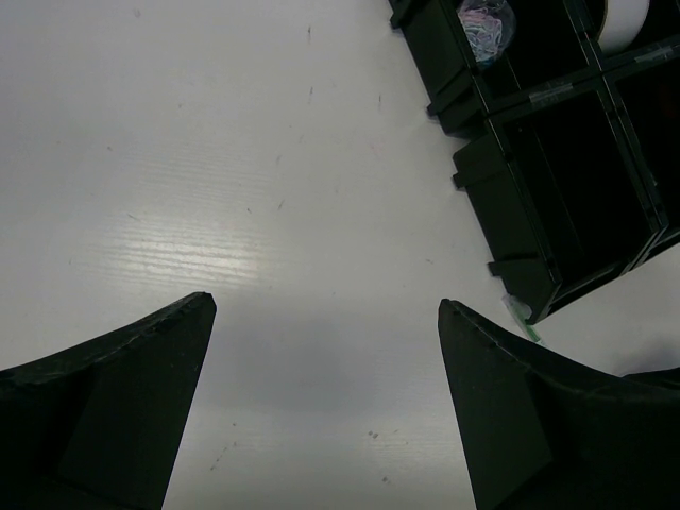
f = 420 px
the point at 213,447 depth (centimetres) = 32.9
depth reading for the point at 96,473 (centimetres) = 8.1
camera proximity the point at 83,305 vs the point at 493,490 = point at 493,490
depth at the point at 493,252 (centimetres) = 39.2
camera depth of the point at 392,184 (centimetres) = 38.0
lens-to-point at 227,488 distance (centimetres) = 33.0
